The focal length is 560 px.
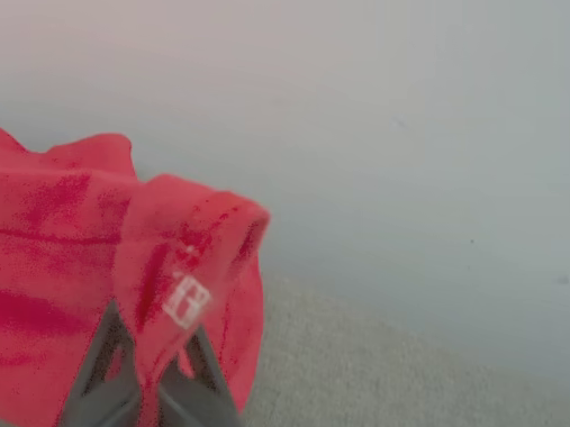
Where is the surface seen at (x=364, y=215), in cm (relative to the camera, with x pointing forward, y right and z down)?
(43.3, 5.5, 0.2)

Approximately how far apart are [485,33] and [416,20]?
35 millimetres

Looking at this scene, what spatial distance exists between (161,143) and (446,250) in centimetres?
22.4

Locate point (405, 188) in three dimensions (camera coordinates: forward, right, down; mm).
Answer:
(411, 79, -17)

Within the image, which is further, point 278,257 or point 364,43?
point 278,257

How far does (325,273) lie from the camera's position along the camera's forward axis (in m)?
0.482

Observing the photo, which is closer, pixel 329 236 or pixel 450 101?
pixel 450 101

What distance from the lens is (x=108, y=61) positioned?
13.94 inches

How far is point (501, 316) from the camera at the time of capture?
49.7cm

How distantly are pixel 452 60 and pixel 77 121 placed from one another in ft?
0.817

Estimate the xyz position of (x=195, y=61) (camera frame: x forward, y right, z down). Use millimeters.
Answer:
(350, -56, -97)

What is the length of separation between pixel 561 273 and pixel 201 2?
0.321m

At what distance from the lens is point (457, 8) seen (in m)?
0.317

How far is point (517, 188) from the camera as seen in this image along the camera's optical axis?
15.83 inches

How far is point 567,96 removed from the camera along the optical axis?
351 millimetres

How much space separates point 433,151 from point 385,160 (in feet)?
0.095

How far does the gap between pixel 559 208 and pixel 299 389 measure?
0.743ft

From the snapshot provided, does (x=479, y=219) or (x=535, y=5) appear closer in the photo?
(x=535, y=5)

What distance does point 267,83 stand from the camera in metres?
0.358

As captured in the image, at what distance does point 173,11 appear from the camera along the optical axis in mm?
326

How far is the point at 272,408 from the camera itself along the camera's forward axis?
271 mm
